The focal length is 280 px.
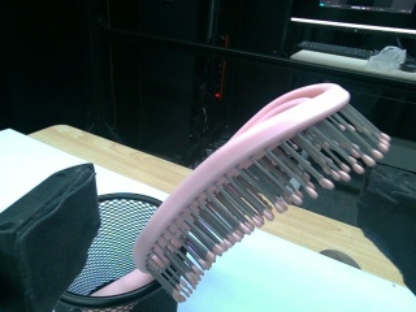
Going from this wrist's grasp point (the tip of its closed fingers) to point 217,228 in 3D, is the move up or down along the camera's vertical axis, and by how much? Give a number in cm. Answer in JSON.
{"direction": "down", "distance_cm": 1.9}

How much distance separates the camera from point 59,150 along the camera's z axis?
44.4cm

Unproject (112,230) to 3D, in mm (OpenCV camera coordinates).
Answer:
(-70, 55, 207)

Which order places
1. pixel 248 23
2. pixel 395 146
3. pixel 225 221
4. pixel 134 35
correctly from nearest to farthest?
pixel 225 221 → pixel 134 35 → pixel 395 146 → pixel 248 23

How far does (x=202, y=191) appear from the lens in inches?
3.57

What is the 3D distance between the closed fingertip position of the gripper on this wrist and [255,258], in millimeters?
210

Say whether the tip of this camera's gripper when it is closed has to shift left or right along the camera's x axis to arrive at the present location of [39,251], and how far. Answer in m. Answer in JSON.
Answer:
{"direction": "left", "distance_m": 0.044}

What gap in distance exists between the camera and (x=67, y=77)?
4.173 feet

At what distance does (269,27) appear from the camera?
1.435 m

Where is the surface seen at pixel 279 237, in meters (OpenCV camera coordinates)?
(0.081, 0.092, 0.322)

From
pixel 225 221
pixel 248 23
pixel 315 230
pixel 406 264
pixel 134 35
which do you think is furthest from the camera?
pixel 248 23

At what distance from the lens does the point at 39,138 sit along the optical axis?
50.4 centimetres

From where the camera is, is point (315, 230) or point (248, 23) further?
point (248, 23)

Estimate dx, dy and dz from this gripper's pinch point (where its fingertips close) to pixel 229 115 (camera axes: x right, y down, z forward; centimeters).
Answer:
(14.5, -29.6, 189.2)

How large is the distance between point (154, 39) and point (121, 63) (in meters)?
0.284

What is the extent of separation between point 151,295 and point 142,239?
58 millimetres

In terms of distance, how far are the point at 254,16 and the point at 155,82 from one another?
0.665m

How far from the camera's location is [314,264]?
0.292 meters

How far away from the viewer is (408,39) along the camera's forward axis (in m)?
1.220

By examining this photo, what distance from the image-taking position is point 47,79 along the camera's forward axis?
3.947 feet

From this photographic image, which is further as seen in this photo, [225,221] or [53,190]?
[225,221]

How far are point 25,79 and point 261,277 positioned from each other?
123.9 centimetres

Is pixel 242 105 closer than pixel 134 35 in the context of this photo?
No

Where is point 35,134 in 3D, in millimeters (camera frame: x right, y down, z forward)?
(-318, -40, 515)

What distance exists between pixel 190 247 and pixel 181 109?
1.415m

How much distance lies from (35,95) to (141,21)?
1.846 feet

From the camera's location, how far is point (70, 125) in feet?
4.464
